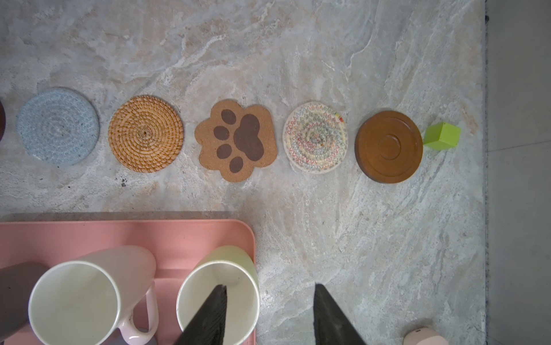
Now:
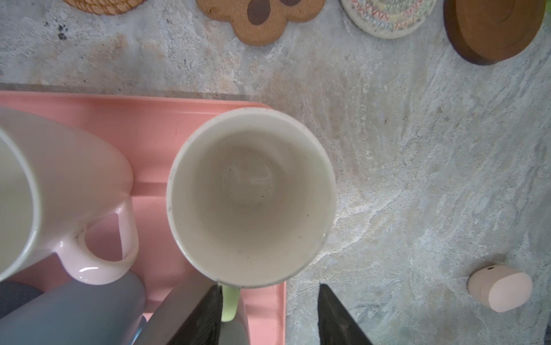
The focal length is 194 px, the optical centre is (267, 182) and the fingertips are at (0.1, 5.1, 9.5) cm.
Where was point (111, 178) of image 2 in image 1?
[144, 272]
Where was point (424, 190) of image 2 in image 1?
[356, 269]
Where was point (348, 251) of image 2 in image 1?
[303, 316]
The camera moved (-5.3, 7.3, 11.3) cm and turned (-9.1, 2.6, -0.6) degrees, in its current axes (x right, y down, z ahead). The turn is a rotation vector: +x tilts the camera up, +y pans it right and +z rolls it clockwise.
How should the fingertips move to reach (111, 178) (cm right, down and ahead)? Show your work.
Same point in image 1: (144, 272)
Lens distortion: small, but non-square pixels can throw off triangulation
Depth ≈ 14.5 cm
Right of the camera = (x − centre x) × depth / focal length = (111 − 267) × 14.5 / 194 = -11.7 cm
Down from the camera = (y − centre y) × depth / focal length = (178 − 182) × 14.5 / 194 = -0.3 cm
Offset = (right, down, depth) − fingertips = (-11.7, -0.3, 14.5) − (0.1, 5.1, 9.5) = (-11.8, -5.4, 5.0) cm
Between the fingers? no
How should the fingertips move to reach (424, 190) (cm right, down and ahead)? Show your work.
Same point in image 1: (356, 269)
Lens distortion: small
Without the rotation = (356, 269) rotated by (9.1, -2.6, 0.6) degrees = (340, 234)
Disparity in x = 340 − 424 = -84 px
Pixels from centre = 340 − 267 = 73 px
Depth = (focal length × move right − pixels from centre × move ahead) / disparity = (194 × (-5.3) − 73 × 11.3) / (-84) = (-1028.2 − 824.9) / (-84) = -1853.1 / (-84) = 22.1 cm
Right of the camera = (x − centre x) × depth / focal length = (424 − 267) × 22.1 / 194 = 17.9 cm
Down from the camera = (y − centre y) × depth / focal length = (190 − 182) × 22.1 / 194 = 0.9 cm
Offset = (right, down, depth) − fingertips = (17.9, 0.9, 22.1) − (0.1, 5.1, 9.5) = (17.8, -4.2, 12.6) cm
Between the fingers? no
